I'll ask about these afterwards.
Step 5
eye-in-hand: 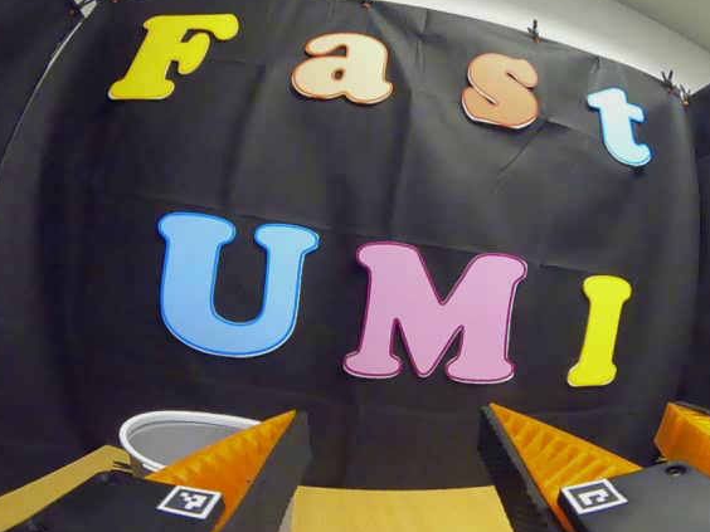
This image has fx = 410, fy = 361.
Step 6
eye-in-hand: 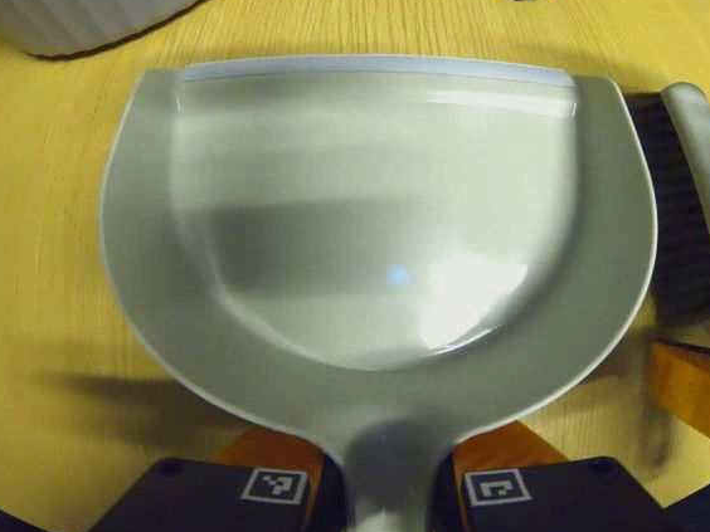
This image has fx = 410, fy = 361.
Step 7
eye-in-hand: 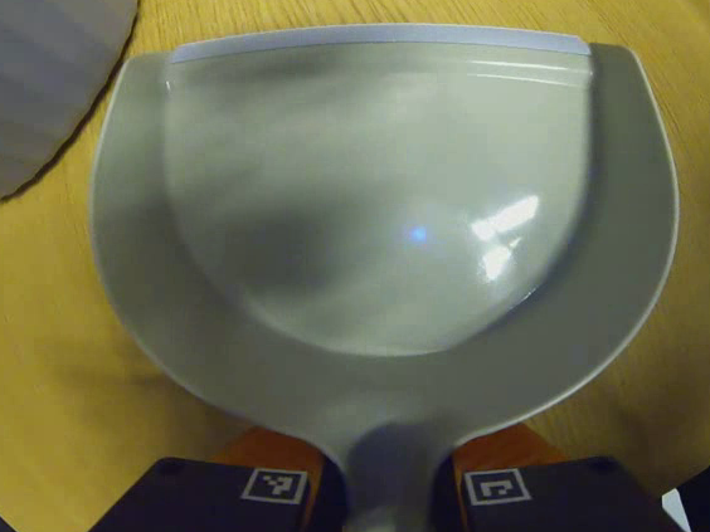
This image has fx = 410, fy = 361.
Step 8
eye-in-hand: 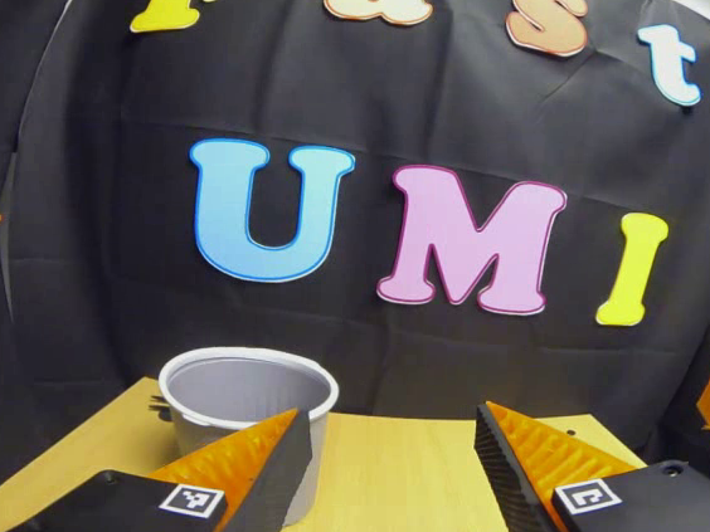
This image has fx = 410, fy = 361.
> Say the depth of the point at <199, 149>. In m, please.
around 0.544 m
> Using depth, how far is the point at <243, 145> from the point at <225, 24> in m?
around 0.231 m
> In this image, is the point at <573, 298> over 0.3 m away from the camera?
yes
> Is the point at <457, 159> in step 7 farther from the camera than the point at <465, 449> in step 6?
yes
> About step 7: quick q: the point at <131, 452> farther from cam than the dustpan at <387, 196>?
yes
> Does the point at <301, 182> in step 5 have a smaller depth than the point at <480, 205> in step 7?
no
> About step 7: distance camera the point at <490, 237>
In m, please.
around 0.128 m
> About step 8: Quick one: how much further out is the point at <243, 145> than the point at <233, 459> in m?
around 0.435 m
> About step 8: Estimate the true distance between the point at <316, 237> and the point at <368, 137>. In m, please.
around 0.174 m
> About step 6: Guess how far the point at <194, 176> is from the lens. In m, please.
around 0.145 m
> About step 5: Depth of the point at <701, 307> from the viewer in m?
around 0.538 m
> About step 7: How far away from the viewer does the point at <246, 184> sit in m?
around 0.131 m
